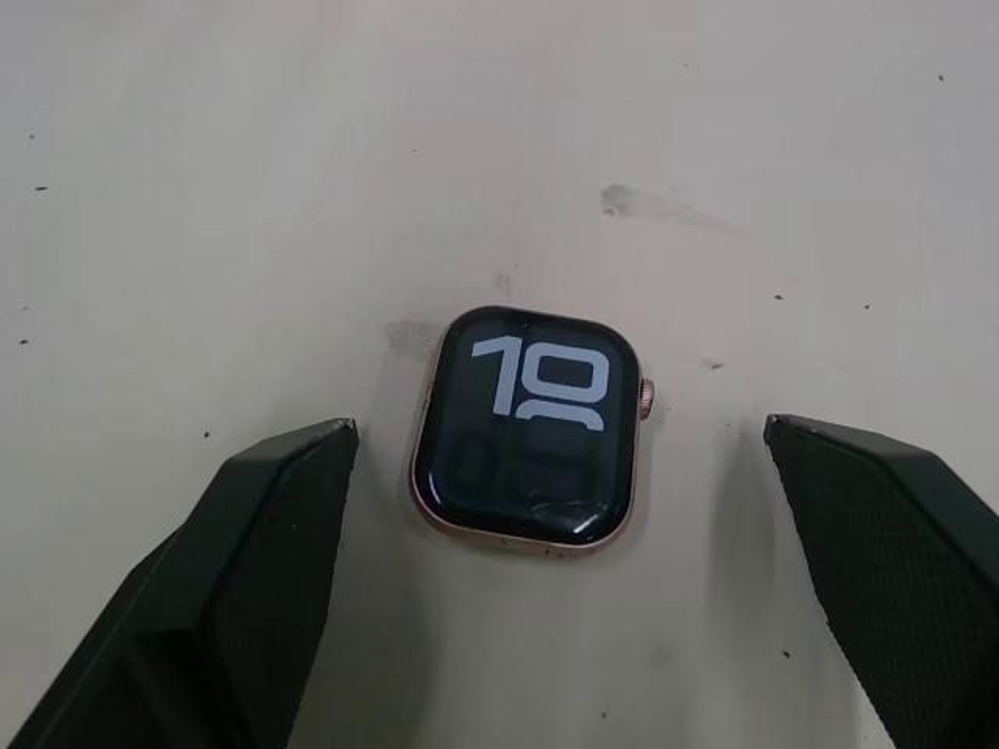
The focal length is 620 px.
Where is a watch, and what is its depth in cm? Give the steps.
Position in the image: (539, 398)
Edges: (509, 546), (554, 316)
Size in the image = √((554 - 509)² + (546 - 316)²) = 234 px
Actual size ≈ 3.9 cm
Depth = focal length · actual size / size in the image = 620 · 3.9 / 234 = 10.3 cm
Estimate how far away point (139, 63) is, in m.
0.141
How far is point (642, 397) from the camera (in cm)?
10.5
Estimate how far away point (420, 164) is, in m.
0.132
